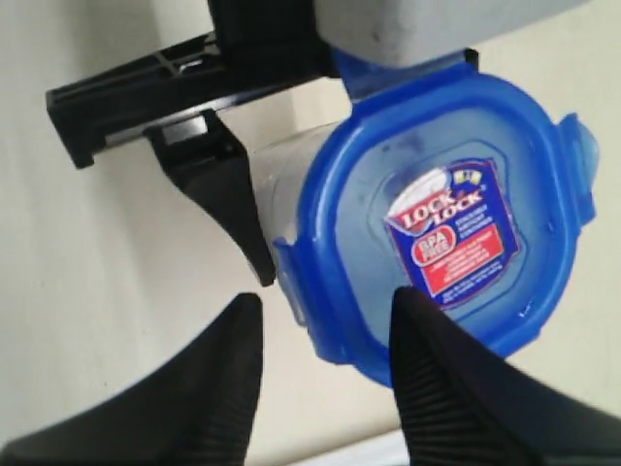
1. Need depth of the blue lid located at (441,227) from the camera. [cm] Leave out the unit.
13.4
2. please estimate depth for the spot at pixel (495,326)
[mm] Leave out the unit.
142
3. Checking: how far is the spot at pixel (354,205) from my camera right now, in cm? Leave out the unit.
12.5
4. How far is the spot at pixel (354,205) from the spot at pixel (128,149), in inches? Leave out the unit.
7.2
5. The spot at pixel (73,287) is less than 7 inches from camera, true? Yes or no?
no
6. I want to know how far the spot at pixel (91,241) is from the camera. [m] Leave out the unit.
0.256
